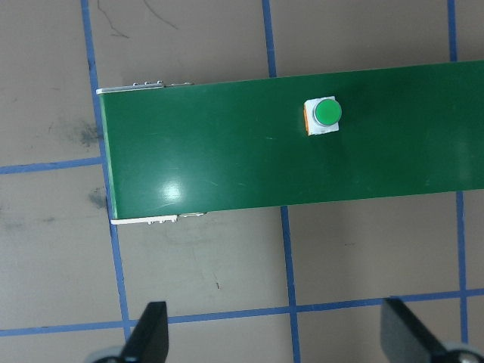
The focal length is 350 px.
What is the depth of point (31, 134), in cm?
48.5
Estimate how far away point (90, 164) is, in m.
0.487
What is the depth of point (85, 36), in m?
0.473
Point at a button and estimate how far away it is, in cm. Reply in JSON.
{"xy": [321, 115], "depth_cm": 37.0}
